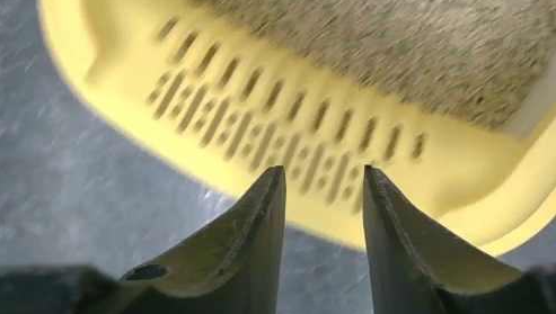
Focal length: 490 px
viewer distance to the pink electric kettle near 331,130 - not in view
camera-to-point 87,61 distance - 235 millimeters
deeper object, point 283,150 vs point 223,269 - point 283,150
depth reading for the slotted lip near 282,120 - 230 millimeters
